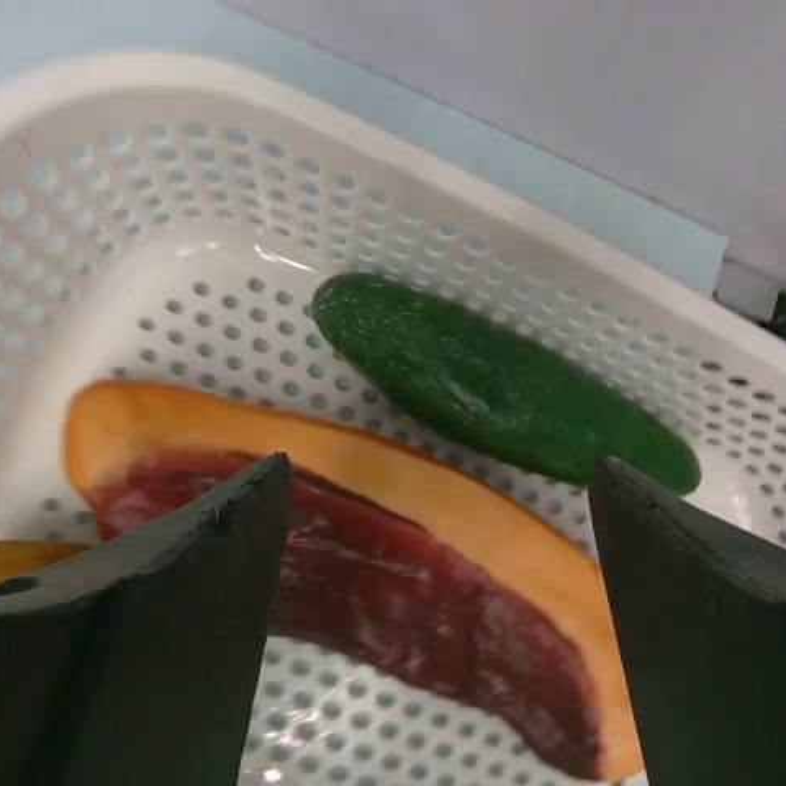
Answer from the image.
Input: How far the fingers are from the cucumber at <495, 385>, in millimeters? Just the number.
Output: 80
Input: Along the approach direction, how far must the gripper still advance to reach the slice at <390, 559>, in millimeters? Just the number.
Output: 12
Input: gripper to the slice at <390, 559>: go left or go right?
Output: left
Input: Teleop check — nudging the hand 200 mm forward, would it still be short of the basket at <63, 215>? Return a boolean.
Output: false
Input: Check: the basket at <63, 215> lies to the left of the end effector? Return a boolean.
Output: true
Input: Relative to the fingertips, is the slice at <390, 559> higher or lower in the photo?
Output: lower
